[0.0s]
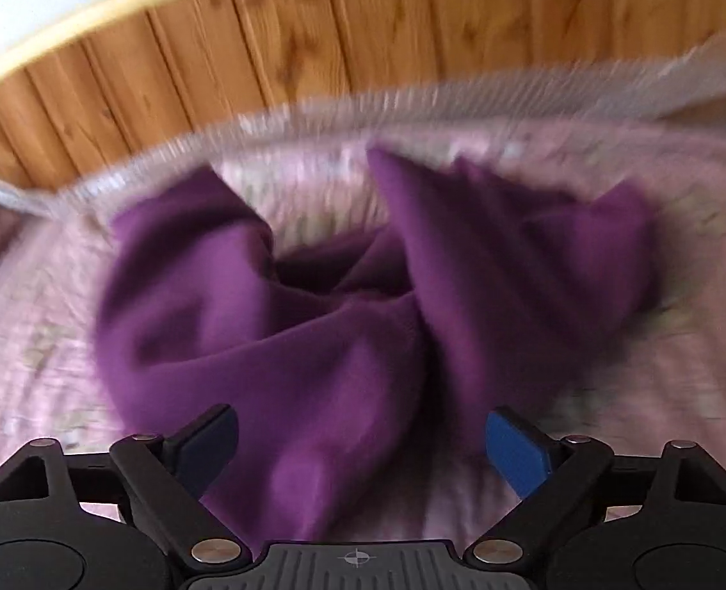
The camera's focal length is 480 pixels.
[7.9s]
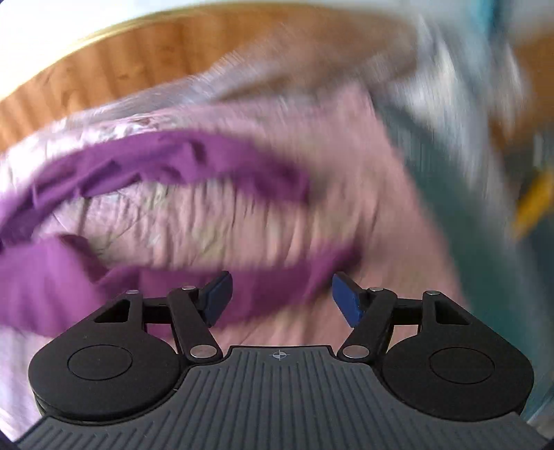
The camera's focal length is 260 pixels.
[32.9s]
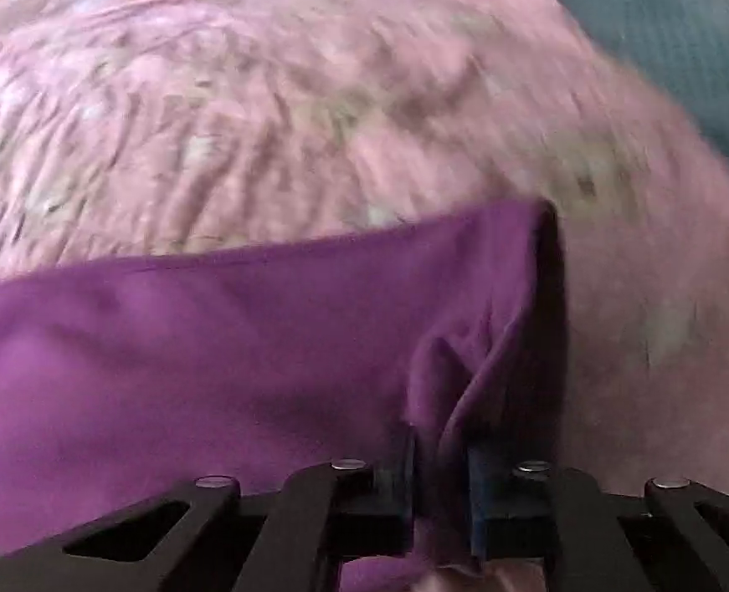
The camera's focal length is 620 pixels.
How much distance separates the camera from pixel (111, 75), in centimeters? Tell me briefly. About 40.4 cm from the camera.
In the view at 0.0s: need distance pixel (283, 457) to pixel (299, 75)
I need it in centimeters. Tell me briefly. About 34.7 cm, straight-line.
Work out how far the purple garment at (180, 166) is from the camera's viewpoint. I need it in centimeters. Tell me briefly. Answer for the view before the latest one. It's roughly 42.5 cm from the lens.
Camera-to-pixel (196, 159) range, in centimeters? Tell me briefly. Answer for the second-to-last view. Around 43.1 cm.
